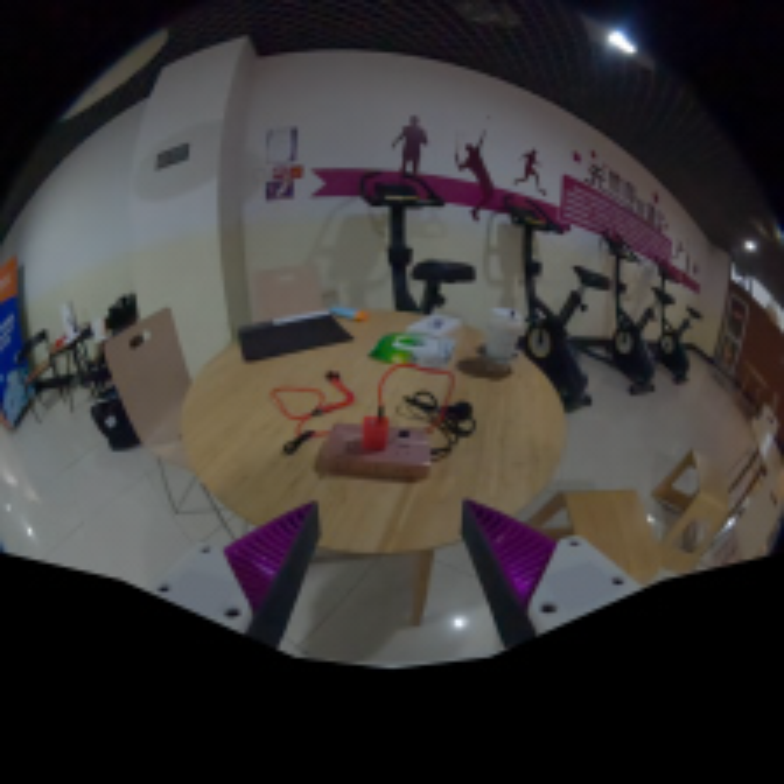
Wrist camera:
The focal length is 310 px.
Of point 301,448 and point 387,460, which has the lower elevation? point 301,448
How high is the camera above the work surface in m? 0.356
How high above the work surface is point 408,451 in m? 0.030
